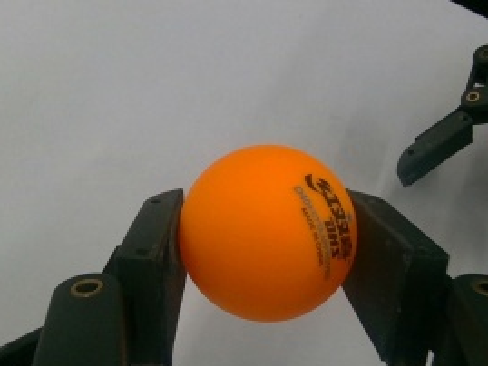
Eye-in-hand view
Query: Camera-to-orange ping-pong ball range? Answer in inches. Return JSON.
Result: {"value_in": 3.2}
